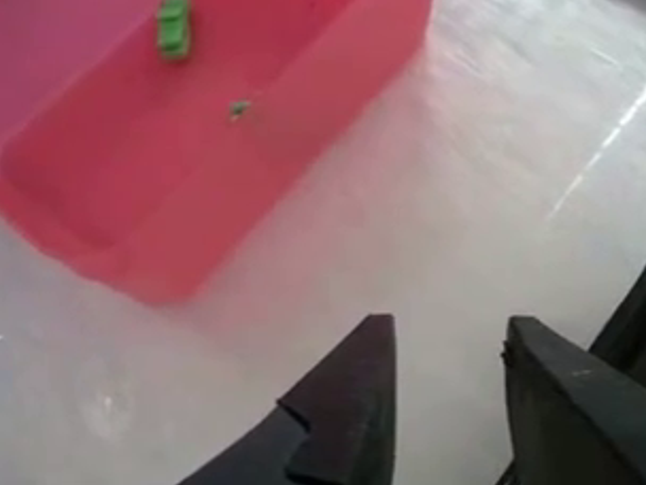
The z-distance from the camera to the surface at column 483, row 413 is 22.8 centimetres.
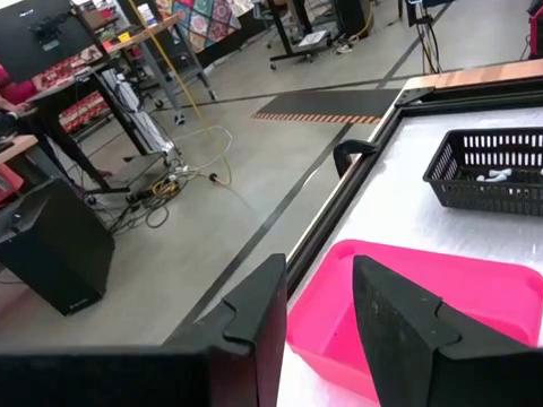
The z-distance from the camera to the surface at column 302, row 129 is 282.0 centimetres.
